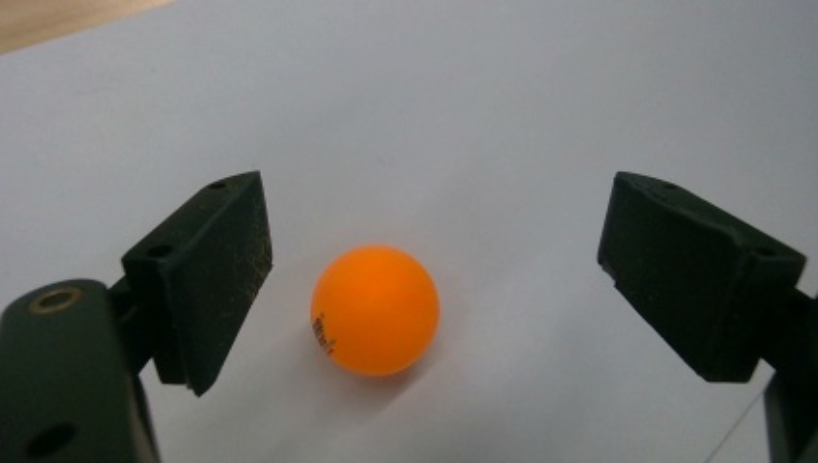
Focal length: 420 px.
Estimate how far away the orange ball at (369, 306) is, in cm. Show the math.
True size ≈ 3.8 cm
Edge pixels: (329, 266), (419, 356)
Size in the image = sqrt((419 - 329)^2 + (356 - 266)^2) = 127 px
Depth = focal length * true size / size in the image = 420 * 3.8 / 127 = 12.6 cm
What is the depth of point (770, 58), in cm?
25.2
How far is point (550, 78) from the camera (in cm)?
22.0
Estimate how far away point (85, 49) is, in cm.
19.1
